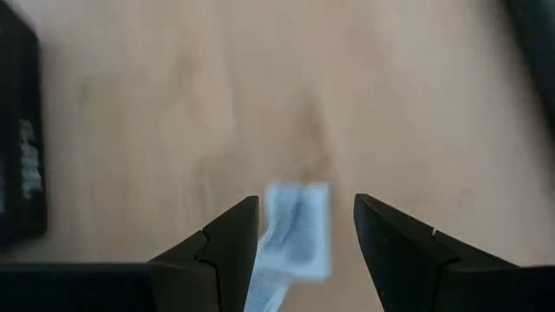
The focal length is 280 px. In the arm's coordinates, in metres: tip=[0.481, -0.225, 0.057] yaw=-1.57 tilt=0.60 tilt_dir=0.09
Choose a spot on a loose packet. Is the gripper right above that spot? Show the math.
Loose packet: at (296, 230)
Spot straight below the gripper: (302, 211)
Offset right in the image ~ -0.004 m
Offset up in the image ~ -0.010 m
Image right, in the arm's axes = (cos(yaw), sin(yaw)) = (cos(-1.57), sin(-1.57)) = (0.001, -1.000)
Image up, in the arm's axes = (-sin(yaw), cos(yaw)) = (1.000, 0.001)
Move = offset right * image right + offset up * image up = -0.004 * (0.001, -1.000) + (-0.010) * (1.000, 0.001) = (-0.010, 0.004) m
Goal = tip + move = (0.481, -0.225) + (-0.010, 0.004) = (0.471, -0.221) m
Distance to move = sqrt((-0.010)**2 + 0.004**2) = 0.011 m
Lined up (within 0.02 m)? 0.011 < 0.02, so yes
